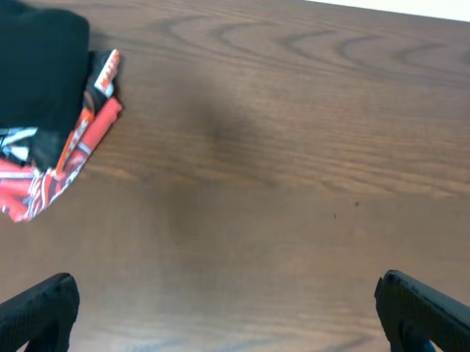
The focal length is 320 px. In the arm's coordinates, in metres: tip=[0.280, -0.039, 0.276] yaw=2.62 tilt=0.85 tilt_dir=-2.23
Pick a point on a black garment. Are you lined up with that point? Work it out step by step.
Black garment: at (1, 54)
Going straight down, the gripper lands at: (187, 300)
Error right in the picture ≈ -0.204 m
Error up in the picture ≈ 0.229 m
Picture right, in the arm's axes = (cos(yaw), sin(yaw)) = (cos(2.62), sin(2.62)) = (-0.867, 0.498)
Picture up, in the arm's axes = (-sin(yaw), cos(yaw)) = (-0.498, -0.867)
Move = error right * picture right + error up * picture up = -0.204 * (-0.867, 0.498) + 0.229 * (-0.498, -0.867) = (0.063, -0.300) m
Goal = tip + move = (0.280, -0.039) + (0.063, -0.300) = (0.343, -0.339) m
Length of the move = sqrt(0.063^2 + (-0.300)^2) = 0.307 m
Lined up (within 0.02 m)? 0.307 >= 0.02, so no
